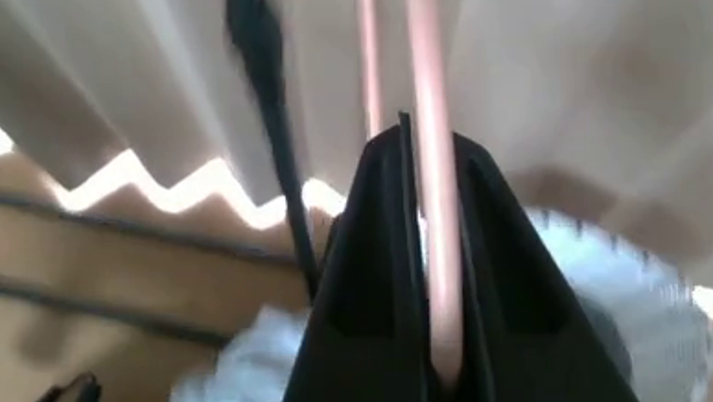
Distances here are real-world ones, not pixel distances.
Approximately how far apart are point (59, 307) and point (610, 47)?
0.955 metres

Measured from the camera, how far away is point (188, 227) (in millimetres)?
1099

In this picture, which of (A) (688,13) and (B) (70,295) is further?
(B) (70,295)

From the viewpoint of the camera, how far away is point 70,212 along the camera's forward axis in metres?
1.106

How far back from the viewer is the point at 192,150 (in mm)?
1035

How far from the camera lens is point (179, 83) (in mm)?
832

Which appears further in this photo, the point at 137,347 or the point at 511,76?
the point at 137,347

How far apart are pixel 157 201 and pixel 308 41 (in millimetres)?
538

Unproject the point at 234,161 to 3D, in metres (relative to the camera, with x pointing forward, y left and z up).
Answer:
(1.041, 0.208, 0.068)

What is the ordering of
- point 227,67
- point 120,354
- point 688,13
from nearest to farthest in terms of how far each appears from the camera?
point 688,13 → point 227,67 → point 120,354

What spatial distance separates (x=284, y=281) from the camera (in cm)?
107.0

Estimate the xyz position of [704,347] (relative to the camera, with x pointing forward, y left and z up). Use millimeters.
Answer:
(653, -387, -163)

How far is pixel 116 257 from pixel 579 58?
83.5 cm

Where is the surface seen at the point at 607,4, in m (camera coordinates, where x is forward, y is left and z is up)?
(0.584, -0.252, 0.197)

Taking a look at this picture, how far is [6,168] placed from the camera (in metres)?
1.131

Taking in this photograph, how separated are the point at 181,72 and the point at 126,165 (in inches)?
15.35

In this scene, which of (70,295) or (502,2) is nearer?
(502,2)

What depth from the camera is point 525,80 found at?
28.68 inches

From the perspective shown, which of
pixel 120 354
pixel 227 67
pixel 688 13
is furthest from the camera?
pixel 120 354

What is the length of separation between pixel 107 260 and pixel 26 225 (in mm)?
167

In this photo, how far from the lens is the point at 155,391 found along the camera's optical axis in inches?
39.80

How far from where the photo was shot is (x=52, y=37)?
760 millimetres

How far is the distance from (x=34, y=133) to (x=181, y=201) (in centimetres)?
26.8
